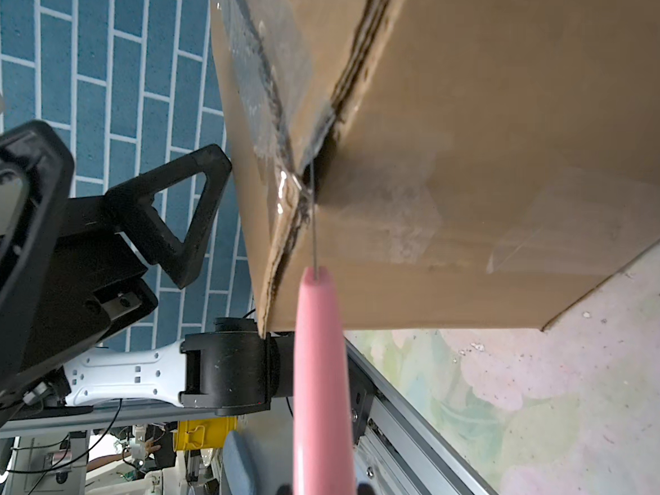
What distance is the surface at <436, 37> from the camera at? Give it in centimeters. around 7.8 centimeters
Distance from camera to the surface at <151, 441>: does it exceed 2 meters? no
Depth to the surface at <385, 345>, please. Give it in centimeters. around 34.2 centimeters
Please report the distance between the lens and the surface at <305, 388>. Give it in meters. around 0.075 meters
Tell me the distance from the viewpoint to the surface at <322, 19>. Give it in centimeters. around 8.8 centimeters
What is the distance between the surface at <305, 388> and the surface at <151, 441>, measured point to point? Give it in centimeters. around 128.6 centimeters
